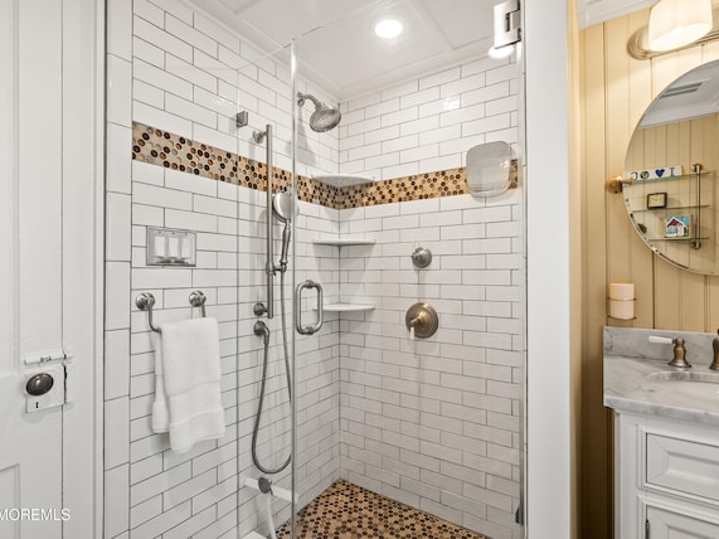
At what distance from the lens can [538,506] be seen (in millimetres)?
1033

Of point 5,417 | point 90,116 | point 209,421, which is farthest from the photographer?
point 209,421

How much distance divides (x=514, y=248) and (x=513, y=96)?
1.57 ft

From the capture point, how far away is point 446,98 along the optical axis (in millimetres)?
1213

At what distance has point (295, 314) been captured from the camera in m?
1.53

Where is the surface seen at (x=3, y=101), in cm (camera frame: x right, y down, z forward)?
(-105, -50, 101)

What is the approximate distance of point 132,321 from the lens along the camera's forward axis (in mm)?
1267

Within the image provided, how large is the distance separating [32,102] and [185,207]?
0.54 m

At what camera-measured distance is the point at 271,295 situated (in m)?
1.62

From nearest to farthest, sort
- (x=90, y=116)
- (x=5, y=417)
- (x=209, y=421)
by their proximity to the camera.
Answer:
(x=5, y=417) → (x=90, y=116) → (x=209, y=421)

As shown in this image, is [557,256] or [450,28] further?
[450,28]

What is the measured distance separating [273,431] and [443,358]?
2.89 feet

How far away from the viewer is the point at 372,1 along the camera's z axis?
1550 mm

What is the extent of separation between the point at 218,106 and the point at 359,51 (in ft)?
2.20

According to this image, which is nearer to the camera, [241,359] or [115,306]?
[115,306]

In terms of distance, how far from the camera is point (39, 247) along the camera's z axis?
1075 mm

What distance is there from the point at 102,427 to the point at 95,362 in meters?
0.23

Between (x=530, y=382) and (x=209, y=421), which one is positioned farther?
(x=209, y=421)

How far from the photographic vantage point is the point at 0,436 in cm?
99

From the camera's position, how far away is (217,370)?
1.44 m

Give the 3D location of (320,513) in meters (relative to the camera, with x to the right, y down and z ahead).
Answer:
(-0.16, 0.98, 1.42)

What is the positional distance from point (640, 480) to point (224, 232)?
1.74 m

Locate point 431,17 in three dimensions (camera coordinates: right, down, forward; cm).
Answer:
(27, -94, 133)
